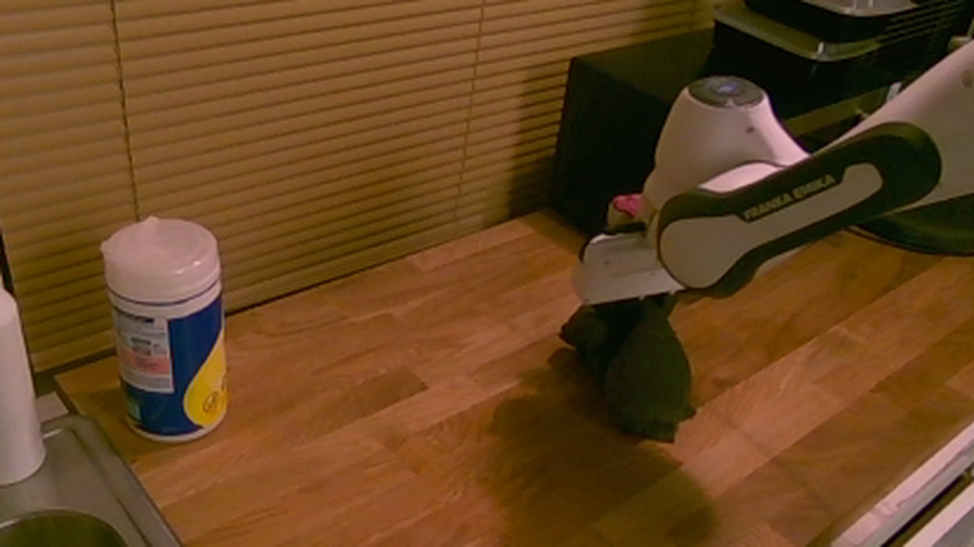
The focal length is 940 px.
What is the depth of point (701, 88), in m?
0.862
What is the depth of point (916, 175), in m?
0.652
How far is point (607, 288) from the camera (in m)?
0.993
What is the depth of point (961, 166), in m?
0.646
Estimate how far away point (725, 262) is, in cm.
78.4
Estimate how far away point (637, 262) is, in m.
0.976
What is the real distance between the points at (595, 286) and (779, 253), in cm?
25.8
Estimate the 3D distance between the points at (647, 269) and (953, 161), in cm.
37.5
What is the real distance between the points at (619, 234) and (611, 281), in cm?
5.6
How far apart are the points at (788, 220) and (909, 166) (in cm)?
9.9
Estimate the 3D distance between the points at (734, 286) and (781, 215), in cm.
8.5
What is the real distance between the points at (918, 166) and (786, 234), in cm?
11.3
